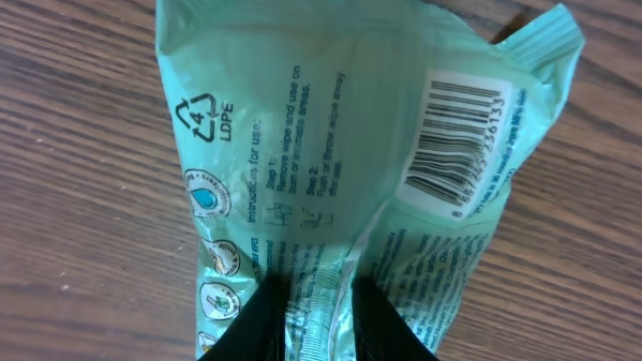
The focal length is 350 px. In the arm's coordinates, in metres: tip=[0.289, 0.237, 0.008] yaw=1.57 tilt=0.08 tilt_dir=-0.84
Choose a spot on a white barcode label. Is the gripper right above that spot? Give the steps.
White barcode label: at (462, 126)
Where the gripper would land: (328, 294)
Offset right in the image: about 0.029 m
Offset up in the image: about 0.048 m
Image right, in the arm's axes = (cos(yaw), sin(yaw)) = (cos(1.57), sin(1.57)) = (0.001, 1.000)
Image up, in the arm's axes = (-sin(yaw), cos(yaw)) = (-1.000, 0.001)
Move = offset right * image right + offset up * image up = 0.029 * (0.001, 1.000) + 0.048 * (-1.000, 0.001) = (-0.048, 0.029) m
Target = tip + move = (0.289, 0.237) + (-0.048, 0.029) = (0.241, 0.266) m
Length of the move = sqrt((-0.048)^2 + 0.029^2) = 0.056 m
Lined up (within 0.02 m)? 0.056 >= 0.02, so no
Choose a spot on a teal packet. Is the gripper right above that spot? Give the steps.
Teal packet: at (361, 120)
Where the gripper would land: (328, 294)
Offset right in the image: about 0.007 m
Offset up in the image: about 0.049 m
Image right, in the arm's axes = (cos(yaw), sin(yaw)) = (cos(1.57), sin(1.57)) = (0.001, 1.000)
Image up, in the arm's axes = (-sin(yaw), cos(yaw)) = (-1.000, 0.001)
Move = offset right * image right + offset up * image up = 0.007 * (0.001, 1.000) + 0.049 * (-1.000, 0.001) = (-0.049, 0.007) m
Target = tip + move = (0.289, 0.237) + (-0.049, 0.007) = (0.240, 0.244) m
Length of the move = sqrt((-0.049)^2 + 0.007^2) = 0.049 m
Lined up (within 0.02 m)? 0.049 >= 0.02, so no
